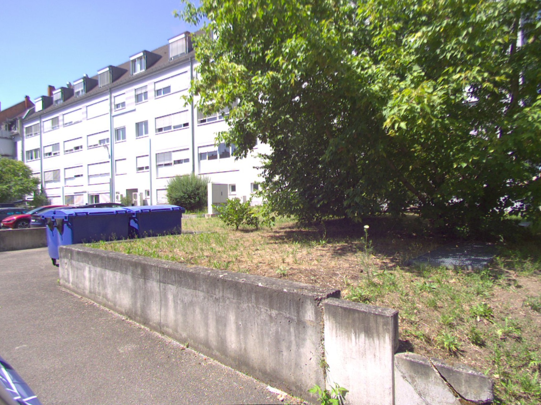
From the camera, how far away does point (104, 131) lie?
34.1 metres

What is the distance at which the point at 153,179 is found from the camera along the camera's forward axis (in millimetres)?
29604

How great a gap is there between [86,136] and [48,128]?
9.50 meters

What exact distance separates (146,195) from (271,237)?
1046 inches

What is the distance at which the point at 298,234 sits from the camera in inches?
258

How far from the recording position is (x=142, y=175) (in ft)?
100

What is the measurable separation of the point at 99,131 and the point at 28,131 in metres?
18.2

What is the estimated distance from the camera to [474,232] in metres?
4.94

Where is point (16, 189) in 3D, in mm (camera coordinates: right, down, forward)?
(-28391, -1402, 37574)

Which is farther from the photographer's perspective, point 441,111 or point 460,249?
point 460,249

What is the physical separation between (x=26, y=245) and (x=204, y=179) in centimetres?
1108

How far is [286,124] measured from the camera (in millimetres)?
5824

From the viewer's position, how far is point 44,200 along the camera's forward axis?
41.9 meters

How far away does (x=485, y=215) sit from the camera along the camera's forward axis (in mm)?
5276

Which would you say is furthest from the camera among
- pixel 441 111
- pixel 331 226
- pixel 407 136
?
pixel 331 226

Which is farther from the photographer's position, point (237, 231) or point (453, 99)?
point (237, 231)

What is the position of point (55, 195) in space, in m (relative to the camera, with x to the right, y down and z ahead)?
(-25.48, -0.79, 40.02)

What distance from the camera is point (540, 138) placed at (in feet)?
11.4

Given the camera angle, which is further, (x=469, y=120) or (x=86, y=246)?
(x=86, y=246)

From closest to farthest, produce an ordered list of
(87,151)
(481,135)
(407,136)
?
(481,135), (407,136), (87,151)

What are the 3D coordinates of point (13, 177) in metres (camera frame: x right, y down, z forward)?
(-29.84, -2.89, 39.14)

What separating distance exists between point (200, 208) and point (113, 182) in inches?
668

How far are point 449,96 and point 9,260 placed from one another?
1096 centimetres
